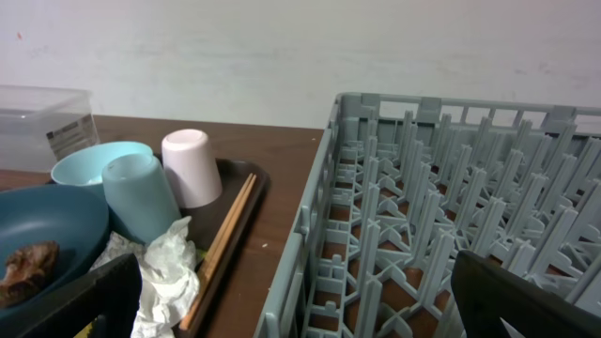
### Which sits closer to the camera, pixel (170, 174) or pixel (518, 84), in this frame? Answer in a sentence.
Weighing pixel (170, 174) against pixel (518, 84) for camera distance, the nearer is pixel (170, 174).

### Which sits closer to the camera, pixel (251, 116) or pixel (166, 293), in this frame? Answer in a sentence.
Of pixel (251, 116) and pixel (166, 293), the one in front from the camera's view is pixel (166, 293).

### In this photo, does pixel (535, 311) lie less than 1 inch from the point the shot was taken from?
nope

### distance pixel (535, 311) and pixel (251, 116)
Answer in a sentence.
A straight line from pixel (535, 311) to pixel (251, 116) would be 23.8 inches long.

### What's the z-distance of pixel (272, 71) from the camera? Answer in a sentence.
The range from the camera to pixel (272, 71) is 22.9 inches.

